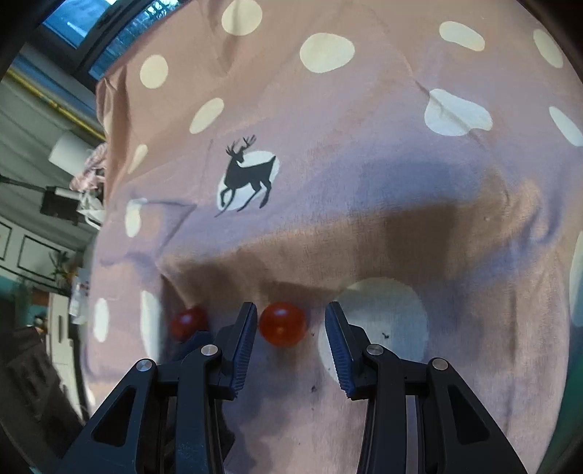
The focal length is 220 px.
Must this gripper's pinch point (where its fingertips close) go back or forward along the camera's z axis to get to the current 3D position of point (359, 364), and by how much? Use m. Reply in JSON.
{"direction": "back", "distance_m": 0.057}

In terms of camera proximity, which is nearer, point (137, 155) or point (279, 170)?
point (279, 170)

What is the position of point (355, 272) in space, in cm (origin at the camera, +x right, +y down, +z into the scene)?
(3.8, 1.3, 12.8)

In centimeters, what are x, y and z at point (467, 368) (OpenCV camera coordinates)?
(9.8, 6.6, 8.3)

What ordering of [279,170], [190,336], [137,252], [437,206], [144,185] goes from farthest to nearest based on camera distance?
[144,185] → [137,252] → [279,170] → [190,336] → [437,206]

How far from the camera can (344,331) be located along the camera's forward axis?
9.0cm

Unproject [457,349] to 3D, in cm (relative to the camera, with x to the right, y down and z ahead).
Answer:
(9.3, 5.5, 9.1)

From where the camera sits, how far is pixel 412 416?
0.089 m

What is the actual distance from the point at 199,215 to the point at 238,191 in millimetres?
42

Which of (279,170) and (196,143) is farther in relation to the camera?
(196,143)

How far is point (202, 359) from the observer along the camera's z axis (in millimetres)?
70

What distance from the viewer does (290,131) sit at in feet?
0.630

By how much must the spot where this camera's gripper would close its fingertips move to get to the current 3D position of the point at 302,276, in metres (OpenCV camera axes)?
(0.006, -0.021, 0.009)

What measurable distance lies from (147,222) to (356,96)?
26.7cm

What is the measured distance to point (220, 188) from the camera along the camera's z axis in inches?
8.18

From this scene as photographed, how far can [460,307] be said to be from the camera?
0.322ft

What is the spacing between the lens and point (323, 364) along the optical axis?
12.4 centimetres

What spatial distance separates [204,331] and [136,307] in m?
0.113

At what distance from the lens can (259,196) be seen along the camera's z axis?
0.174 meters

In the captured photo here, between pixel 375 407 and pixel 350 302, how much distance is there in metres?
0.081

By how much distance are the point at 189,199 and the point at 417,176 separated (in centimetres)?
21.4

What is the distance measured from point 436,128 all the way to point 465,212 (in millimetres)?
81

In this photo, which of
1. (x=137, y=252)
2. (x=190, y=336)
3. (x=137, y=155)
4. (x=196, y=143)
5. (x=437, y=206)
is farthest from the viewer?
(x=137, y=155)

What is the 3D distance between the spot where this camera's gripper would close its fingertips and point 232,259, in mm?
51

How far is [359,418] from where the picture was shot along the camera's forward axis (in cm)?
10.2

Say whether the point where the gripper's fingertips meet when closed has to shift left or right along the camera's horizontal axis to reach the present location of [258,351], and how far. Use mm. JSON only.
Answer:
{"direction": "left", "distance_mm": 23}

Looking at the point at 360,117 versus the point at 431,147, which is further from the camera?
the point at 360,117
